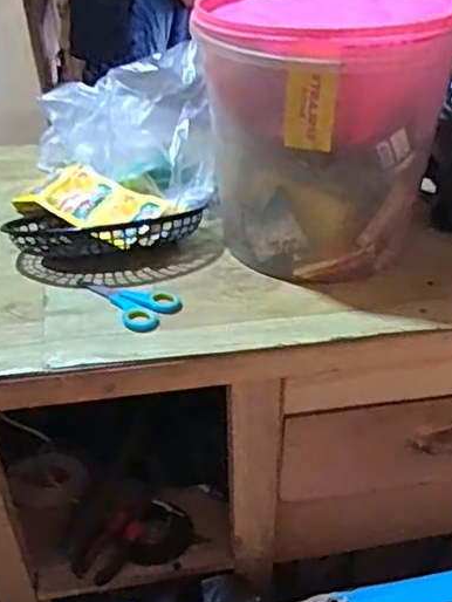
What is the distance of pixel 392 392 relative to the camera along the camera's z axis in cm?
73.4

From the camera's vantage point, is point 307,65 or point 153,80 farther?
point 153,80

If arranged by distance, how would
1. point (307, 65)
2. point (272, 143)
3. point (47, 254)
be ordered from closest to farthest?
point (307, 65)
point (272, 143)
point (47, 254)

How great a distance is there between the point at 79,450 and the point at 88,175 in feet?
1.128

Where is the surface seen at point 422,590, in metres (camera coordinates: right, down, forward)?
(0.203, 0.299, 0.690)

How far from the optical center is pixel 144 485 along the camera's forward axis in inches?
35.13

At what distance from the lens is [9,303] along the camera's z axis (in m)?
0.731

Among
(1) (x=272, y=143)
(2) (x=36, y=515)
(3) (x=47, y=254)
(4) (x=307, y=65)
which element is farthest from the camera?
(2) (x=36, y=515)

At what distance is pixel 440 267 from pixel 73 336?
402 mm

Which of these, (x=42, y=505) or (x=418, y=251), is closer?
(x=418, y=251)

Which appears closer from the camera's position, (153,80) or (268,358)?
(268,358)

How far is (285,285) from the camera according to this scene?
764mm

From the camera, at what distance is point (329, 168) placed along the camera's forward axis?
70.6 centimetres

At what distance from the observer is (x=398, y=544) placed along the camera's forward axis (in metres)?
0.972

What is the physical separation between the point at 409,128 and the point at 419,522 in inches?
21.67

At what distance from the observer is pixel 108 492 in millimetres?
870

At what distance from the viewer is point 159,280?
2.493ft

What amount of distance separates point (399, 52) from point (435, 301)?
239mm

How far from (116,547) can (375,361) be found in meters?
0.406

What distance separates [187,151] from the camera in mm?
811

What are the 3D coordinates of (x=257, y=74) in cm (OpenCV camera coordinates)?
(2.9, -20.0, 66.9)

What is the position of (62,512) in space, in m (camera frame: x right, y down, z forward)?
(-0.212, 0.274, 0.897)

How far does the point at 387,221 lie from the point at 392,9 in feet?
0.723
